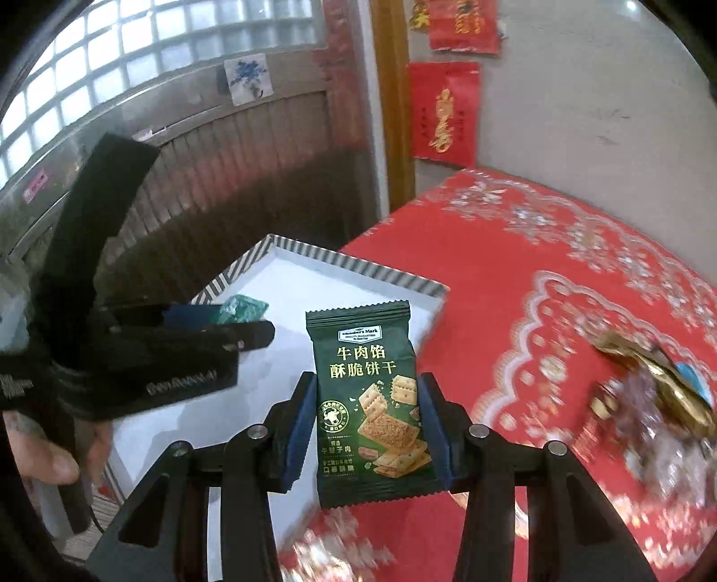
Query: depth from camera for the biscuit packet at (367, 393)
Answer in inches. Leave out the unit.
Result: 4.4
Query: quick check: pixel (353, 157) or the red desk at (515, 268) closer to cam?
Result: red desk at (515, 268)
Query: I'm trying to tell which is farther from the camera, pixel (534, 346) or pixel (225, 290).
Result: pixel (225, 290)
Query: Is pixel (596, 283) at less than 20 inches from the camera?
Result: Yes
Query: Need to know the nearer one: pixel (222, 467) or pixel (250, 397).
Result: pixel (222, 467)
